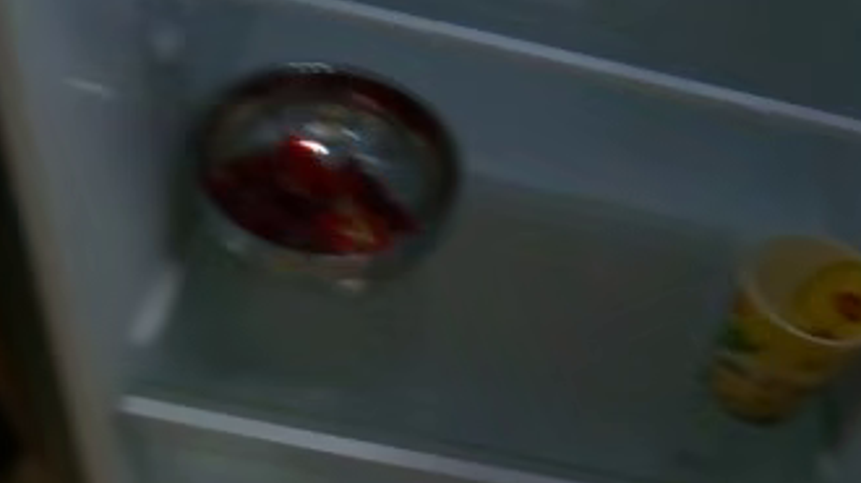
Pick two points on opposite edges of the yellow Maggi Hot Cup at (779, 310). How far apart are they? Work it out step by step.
Real size ≈ 7.8 cm
Edges: (742, 265), (831, 373)
Size in the image = sqrt((831 - 742)^2 + (373 - 265)^2) = 140 px
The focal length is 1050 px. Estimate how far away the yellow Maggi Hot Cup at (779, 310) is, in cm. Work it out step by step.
Distance = focal length * real size / size in the image = 1050 * 7.8 / 140 = 58.5 cm
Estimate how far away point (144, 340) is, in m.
0.591
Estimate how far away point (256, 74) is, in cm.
61.4
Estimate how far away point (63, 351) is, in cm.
51.1
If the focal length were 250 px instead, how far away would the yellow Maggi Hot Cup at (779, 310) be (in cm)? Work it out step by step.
Distance = focal length * real size / size in the image = 250 * 7.8 / 140 = 13.9 cm
